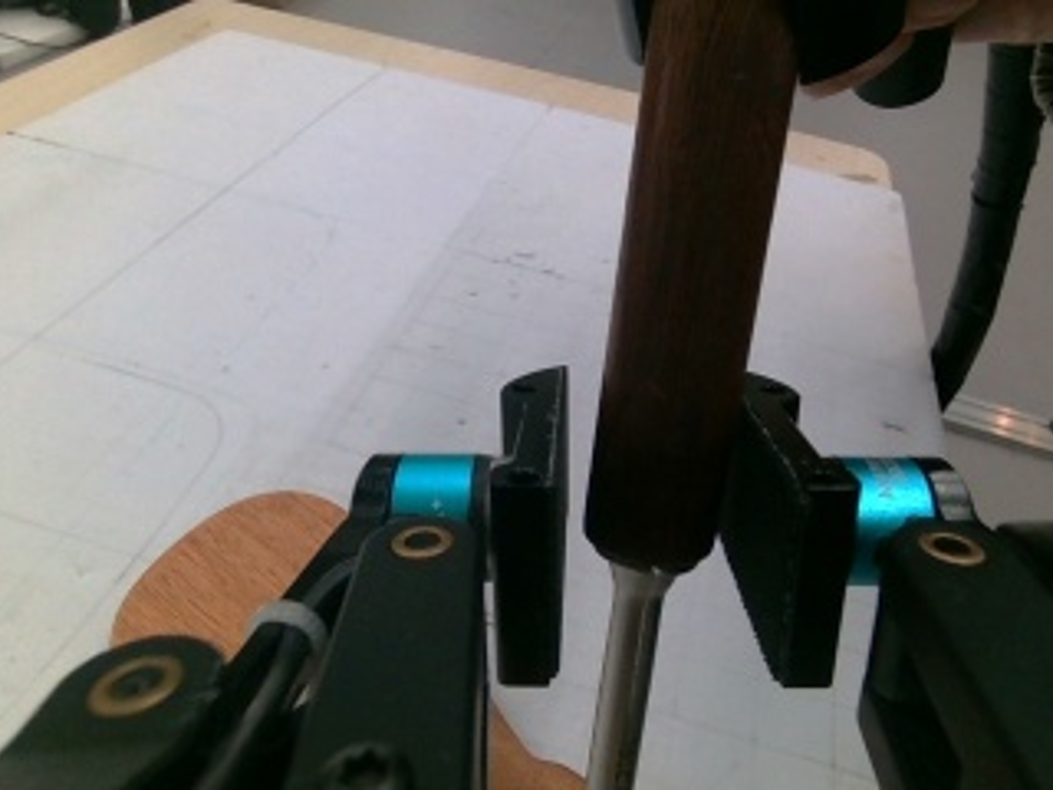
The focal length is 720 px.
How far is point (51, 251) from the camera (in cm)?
32.3
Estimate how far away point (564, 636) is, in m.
0.225
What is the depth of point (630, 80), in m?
2.217
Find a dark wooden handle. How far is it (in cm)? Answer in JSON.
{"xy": [689, 297], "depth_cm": 8.2}
